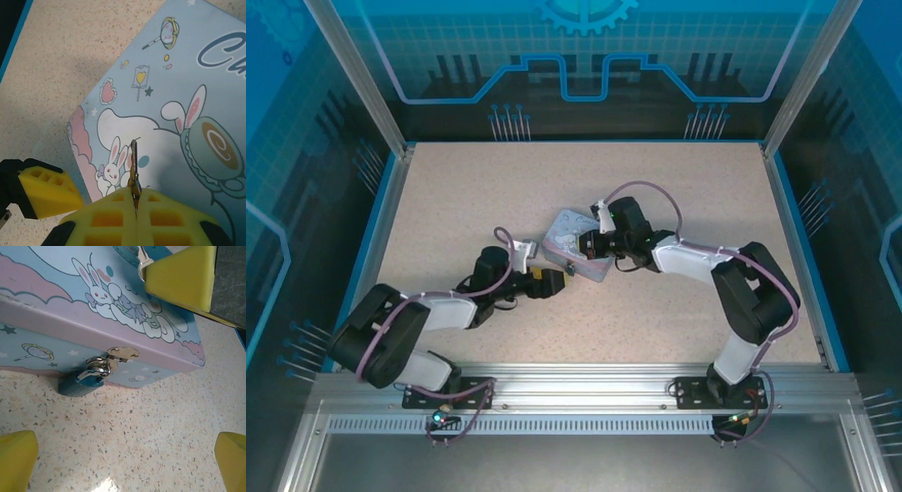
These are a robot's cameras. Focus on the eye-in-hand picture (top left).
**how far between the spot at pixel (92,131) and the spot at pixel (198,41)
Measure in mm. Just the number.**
86

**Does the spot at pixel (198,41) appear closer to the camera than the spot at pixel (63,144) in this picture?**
yes

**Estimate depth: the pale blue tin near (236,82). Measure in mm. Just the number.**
86

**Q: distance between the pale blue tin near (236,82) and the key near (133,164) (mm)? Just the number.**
62

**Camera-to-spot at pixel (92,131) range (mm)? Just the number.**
140

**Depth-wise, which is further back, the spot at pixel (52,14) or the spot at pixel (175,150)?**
spot at pixel (52,14)

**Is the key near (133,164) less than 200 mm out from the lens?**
yes

